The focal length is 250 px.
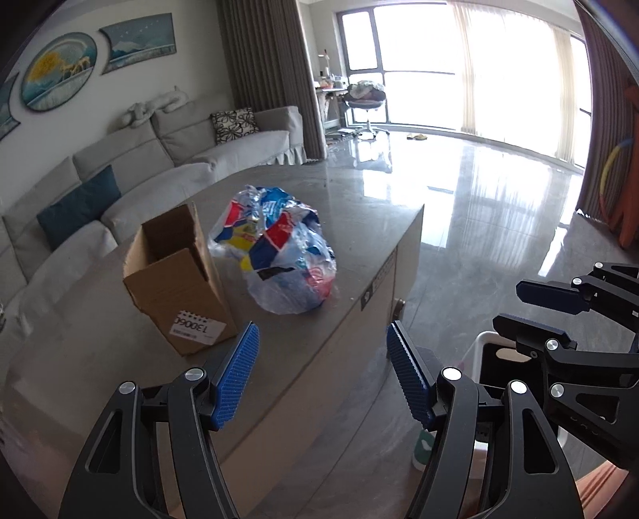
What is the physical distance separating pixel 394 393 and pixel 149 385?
0.564 meters

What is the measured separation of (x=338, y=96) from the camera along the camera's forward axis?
2888mm

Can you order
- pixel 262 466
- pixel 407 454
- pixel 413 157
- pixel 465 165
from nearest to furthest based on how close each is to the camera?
pixel 262 466 → pixel 407 454 → pixel 465 165 → pixel 413 157

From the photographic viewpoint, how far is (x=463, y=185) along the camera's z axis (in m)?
1.511

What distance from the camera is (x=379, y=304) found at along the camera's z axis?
1.240 ft

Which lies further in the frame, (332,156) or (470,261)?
(332,156)

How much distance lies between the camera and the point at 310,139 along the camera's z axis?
2.060 m

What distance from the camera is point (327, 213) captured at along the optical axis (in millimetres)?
465

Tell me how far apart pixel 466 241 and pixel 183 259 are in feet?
3.769

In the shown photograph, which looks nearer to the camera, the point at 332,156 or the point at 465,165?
the point at 465,165

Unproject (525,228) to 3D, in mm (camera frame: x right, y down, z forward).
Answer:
(1160, -219, 1022)

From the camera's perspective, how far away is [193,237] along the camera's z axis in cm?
29.5

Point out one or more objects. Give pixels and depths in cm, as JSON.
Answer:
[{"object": "grey stone table", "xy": [360, 192], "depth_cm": 52.4}, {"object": "open cardboard box", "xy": [176, 276], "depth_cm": 19.0}]

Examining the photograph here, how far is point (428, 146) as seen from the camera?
2401mm

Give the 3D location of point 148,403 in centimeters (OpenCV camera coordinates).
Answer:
(-5.9, 4.7, 5.9)

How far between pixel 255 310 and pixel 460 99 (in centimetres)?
387.4

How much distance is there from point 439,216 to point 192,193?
1.410 meters

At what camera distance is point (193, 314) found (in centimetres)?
22.0
